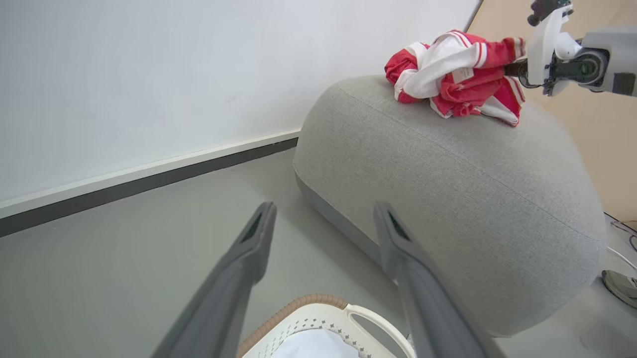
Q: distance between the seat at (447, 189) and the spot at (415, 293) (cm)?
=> ~34.8 centimetres
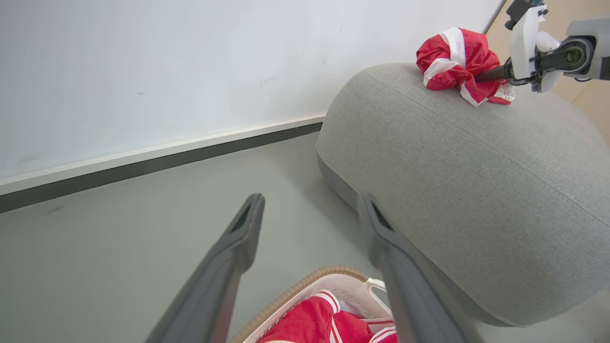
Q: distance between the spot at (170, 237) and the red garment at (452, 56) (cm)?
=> ~61.6 centimetres
